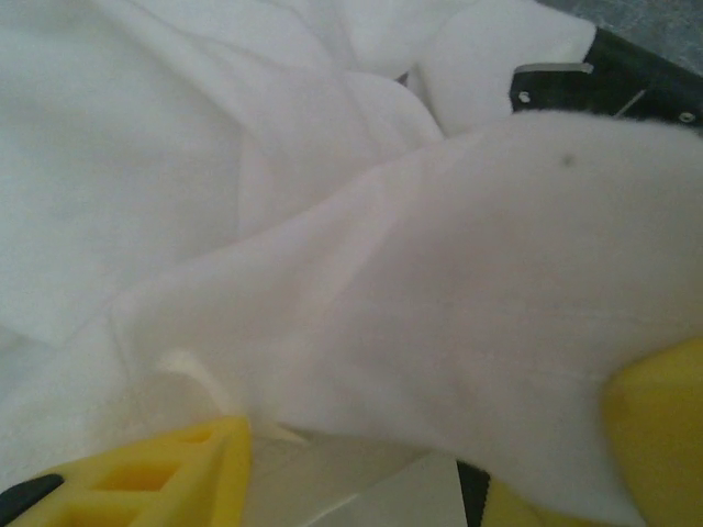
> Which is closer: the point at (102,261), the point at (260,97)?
point at (260,97)
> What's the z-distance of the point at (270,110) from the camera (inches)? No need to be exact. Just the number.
4
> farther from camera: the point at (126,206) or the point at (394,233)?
point at (126,206)
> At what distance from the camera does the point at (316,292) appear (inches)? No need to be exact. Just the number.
3
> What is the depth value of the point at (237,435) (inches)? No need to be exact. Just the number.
3
